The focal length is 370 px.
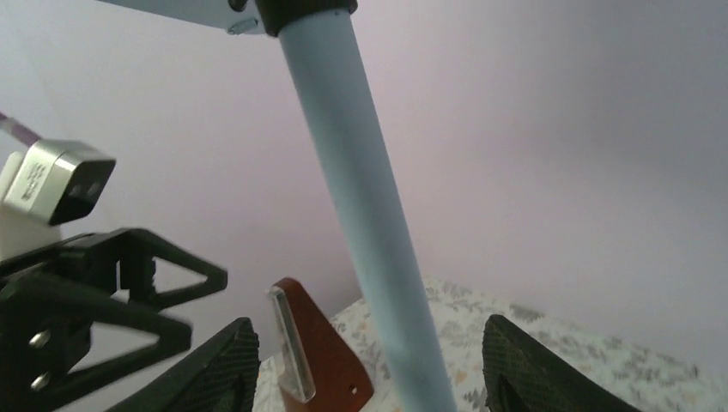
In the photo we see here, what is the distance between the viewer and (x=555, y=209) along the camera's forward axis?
47.4 centimetres

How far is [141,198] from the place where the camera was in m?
0.57

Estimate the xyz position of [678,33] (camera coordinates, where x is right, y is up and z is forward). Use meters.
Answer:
(0.267, 0.150, 0.311)

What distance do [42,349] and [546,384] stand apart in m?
0.21

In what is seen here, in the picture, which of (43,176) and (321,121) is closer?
(321,121)

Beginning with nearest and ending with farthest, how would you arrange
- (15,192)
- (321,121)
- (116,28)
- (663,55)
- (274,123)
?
(321,121) → (15,192) → (663,55) → (116,28) → (274,123)

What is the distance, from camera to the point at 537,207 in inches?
19.43

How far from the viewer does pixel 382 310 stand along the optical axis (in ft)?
0.36

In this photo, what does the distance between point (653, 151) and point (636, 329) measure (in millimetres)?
233

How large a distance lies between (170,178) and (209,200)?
0.07 metres

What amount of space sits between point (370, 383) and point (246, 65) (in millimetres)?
551

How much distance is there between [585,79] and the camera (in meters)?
0.38

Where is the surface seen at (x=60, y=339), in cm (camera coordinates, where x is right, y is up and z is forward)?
(-14.5, -6.2, 17.3)

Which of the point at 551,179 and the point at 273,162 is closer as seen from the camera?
the point at 551,179

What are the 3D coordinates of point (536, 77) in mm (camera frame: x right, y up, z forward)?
(197, 151, 421)

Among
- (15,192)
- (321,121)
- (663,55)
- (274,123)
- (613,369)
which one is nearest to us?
(321,121)

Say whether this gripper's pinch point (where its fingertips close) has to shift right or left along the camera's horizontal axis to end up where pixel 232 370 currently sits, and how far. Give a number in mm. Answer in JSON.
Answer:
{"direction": "left", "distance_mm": 32}

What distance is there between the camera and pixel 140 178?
1.851ft

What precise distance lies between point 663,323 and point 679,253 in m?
0.10

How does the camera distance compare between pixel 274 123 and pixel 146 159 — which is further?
pixel 274 123

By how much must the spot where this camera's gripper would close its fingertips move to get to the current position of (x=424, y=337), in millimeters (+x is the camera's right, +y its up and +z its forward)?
(16, -5, 17)

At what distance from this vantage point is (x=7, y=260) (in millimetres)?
196

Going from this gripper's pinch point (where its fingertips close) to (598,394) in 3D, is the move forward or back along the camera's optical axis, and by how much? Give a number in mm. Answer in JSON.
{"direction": "back", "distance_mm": 38}

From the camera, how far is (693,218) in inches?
14.13

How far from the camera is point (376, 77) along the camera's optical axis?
2.101 feet

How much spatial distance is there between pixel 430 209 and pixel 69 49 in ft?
1.95

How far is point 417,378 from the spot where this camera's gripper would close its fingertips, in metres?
0.03
